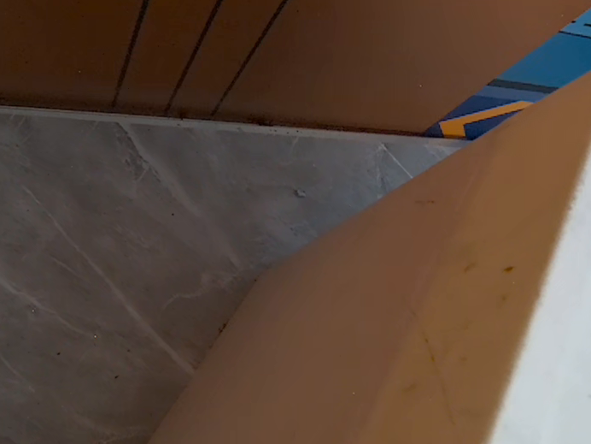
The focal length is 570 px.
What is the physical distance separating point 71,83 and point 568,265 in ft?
1.074

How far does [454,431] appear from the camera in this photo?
0.116 meters

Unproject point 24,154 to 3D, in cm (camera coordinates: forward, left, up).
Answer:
(35.9, 16.6, 4.0)

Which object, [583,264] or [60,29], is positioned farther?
[60,29]

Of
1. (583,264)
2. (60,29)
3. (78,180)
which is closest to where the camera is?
(583,264)

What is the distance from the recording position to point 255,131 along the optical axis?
1.434 ft

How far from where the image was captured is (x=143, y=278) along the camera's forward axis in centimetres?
37.1

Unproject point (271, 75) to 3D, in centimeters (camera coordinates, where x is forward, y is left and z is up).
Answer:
(39.5, 1.7, 9.5)

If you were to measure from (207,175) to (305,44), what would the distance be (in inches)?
4.39

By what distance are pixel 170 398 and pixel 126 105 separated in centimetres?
18.8

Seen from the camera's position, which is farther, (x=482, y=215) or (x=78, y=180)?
(x=78, y=180)

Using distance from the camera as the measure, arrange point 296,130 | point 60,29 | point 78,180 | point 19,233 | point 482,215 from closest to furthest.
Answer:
1. point 482,215
2. point 60,29
3. point 19,233
4. point 78,180
5. point 296,130

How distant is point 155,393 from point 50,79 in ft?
0.628

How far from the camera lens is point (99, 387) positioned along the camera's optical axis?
343 millimetres

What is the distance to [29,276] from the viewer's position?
342 millimetres

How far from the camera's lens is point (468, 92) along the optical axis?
46.6cm

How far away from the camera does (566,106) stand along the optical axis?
0.169m

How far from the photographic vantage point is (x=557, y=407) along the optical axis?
164mm

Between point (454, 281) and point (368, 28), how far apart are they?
24.3cm

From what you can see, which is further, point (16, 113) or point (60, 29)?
point (16, 113)

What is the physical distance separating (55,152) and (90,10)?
0.098m

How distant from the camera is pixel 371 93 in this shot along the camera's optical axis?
44.1 centimetres

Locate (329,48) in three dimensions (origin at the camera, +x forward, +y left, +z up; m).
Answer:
(0.374, -0.022, 0.108)
